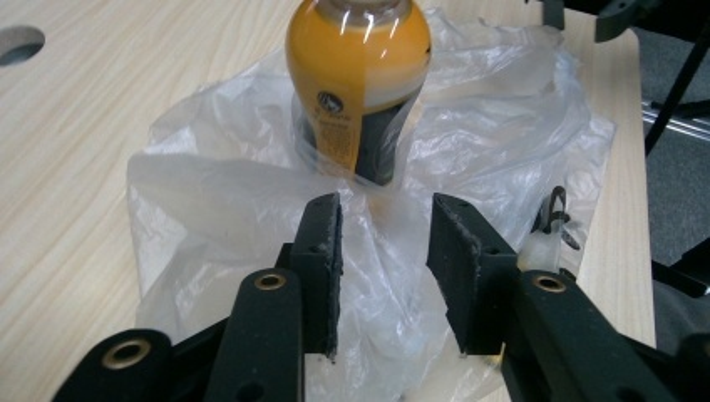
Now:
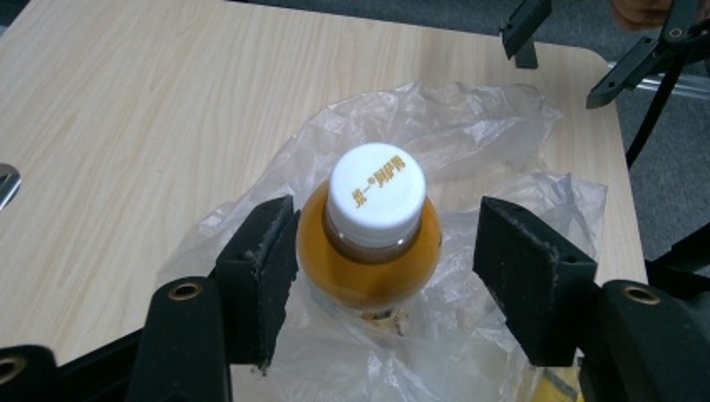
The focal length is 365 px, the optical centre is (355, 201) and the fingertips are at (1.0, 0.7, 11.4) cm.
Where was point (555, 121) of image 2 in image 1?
[573, 68]
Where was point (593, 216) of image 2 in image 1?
[599, 149]
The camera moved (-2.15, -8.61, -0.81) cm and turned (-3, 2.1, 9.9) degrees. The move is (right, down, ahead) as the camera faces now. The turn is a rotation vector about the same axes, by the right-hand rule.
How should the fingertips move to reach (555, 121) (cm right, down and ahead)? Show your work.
Match in image 1: (573, 68)
Lens distortion: small
Without the rotation = (573, 68) rotated by (3, -2.1, -9.9) degrees = (532, 14)
Parallax in y = 14 - 121 = -107 px
Pixels from centre = 14 - 201 = -187 px
Depth = (focal length · move down - pixels from centre · move ahead) / parallax = (365 · (-8.61) - (-187) · (-0.81)) / (-107) = (-3142.65 - 151.47) / (-107) = -3294.12 / (-107) = 30.8 cm
Right of the camera ≈ 17.1 cm
Down from the camera ≈ -6.8 cm
Offset = (right, down, depth) - fingertips = (17.1, -6.8, 30.8) - (1.0, 0.7, 11.4) = (16.1, -7.5, 19.4) cm
Between the fingers? no
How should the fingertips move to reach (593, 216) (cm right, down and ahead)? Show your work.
Match in image 1: (599, 149)
Lens distortion: small
Without the rotation = (599, 149) rotated by (3, -2.1, -9.9) degrees = (569, 91)
Parallax in y = 91 - 216 = -125 px
Pixels from centre = 91 - 201 = -110 px
Depth = (focal length · move down - pixels from centre · move ahead) / parallax = (365 · (-8.61) - (-110) · (-0.81)) / (-125) = (-3142.65 - 89.1) / (-125) = -3231.75 / (-125) = 25.9 cm
Right of the camera ≈ 17.1 cm
Down from the camera ≈ 1.1 cm
Offset = (right, down, depth) - fingertips = (17.1, 1.1, 25.9) - (1.0, 0.7, 11.4) = (16.1, 0.4, 14.5) cm
Between the fingers? no
